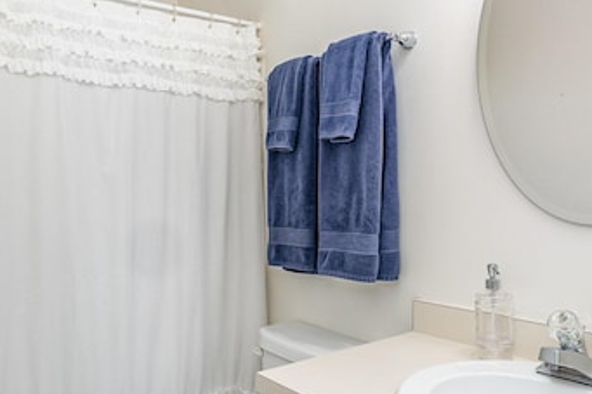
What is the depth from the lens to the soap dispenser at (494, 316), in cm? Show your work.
Opposite edges: (492, 263), (494, 359)
Physical span across the view ≈ 22.6 cm
Span in pixels = sqrt((494 - 492)^2 + (359 - 263)^2) = 96 px
Focal length ≈ 510 px
Distance = focal length * physical span / span in pixels = 510 * 22.6 / 96 = 120.1 cm
